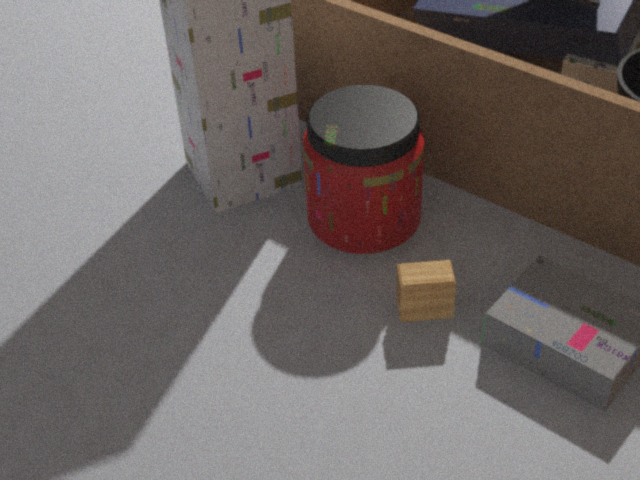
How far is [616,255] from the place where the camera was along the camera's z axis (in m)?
0.689

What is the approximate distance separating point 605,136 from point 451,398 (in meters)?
0.195

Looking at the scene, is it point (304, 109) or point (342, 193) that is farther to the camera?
point (304, 109)

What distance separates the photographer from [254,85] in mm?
680

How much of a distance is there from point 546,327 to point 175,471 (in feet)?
0.778

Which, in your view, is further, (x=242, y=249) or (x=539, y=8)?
(x=539, y=8)

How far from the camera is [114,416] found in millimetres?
606

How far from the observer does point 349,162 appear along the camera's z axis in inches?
25.29

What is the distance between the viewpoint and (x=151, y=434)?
1.953 feet

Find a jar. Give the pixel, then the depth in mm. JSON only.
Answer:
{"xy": [363, 169], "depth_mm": 646}

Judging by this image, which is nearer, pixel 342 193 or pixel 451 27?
pixel 342 193

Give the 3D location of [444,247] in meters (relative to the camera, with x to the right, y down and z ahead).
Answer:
(0.088, 0.005, 0.703)

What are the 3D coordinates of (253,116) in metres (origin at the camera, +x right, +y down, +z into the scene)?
(-0.046, -0.086, 0.696)

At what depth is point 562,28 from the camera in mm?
792

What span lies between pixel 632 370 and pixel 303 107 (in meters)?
0.342

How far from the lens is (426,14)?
86.1 cm

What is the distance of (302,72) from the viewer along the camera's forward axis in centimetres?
78.3

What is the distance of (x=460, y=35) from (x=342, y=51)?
0.162 m
